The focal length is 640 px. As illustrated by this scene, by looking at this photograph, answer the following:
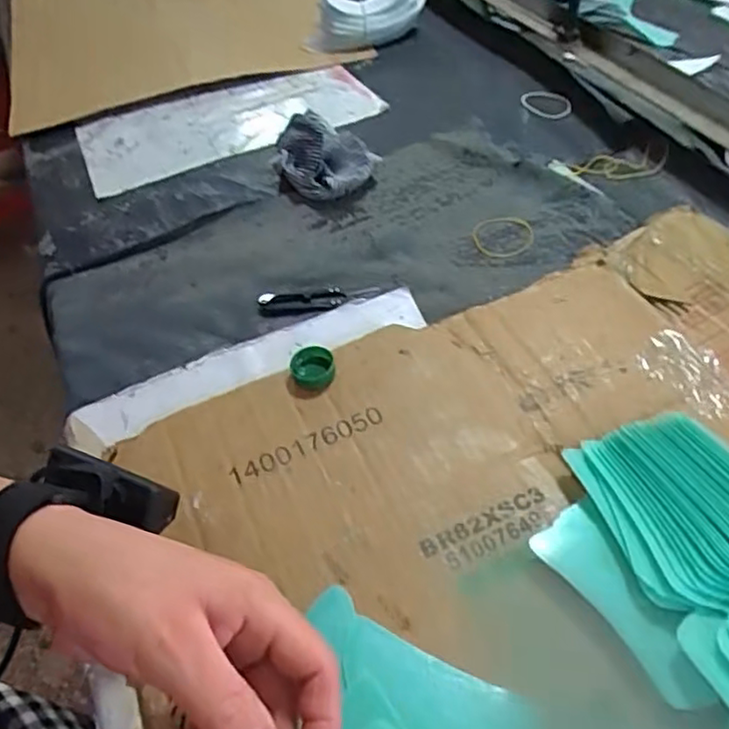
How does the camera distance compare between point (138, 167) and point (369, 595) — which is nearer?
point (369, 595)

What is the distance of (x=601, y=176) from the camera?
2.034 feet

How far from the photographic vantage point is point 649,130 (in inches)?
24.64

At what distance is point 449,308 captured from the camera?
1.696 ft

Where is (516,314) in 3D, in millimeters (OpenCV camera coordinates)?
(117, -38, 492)

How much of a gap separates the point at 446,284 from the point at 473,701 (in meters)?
0.314

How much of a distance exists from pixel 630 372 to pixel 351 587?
0.244 m

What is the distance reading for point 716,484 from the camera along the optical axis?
13.85 inches

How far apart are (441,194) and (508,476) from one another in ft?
1.038

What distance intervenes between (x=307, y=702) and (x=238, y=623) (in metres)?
0.044

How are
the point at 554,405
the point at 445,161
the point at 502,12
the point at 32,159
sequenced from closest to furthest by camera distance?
1. the point at 554,405
2. the point at 445,161
3. the point at 32,159
4. the point at 502,12

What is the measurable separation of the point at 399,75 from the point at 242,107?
225mm

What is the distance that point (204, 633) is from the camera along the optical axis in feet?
0.811

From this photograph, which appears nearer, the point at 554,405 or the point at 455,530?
the point at 455,530

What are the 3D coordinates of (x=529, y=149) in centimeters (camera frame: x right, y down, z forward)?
(16.5, -21.5, 64.2)

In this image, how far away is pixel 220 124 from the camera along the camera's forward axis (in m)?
0.723

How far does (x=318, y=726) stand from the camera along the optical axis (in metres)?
0.263

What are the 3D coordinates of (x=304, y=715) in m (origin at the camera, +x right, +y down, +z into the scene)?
(-0.025, 0.145, 0.266)

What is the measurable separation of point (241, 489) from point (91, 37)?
967 millimetres

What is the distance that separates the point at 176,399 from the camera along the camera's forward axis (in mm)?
481

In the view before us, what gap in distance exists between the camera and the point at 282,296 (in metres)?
0.537

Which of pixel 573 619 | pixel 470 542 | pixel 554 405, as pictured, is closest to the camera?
pixel 573 619
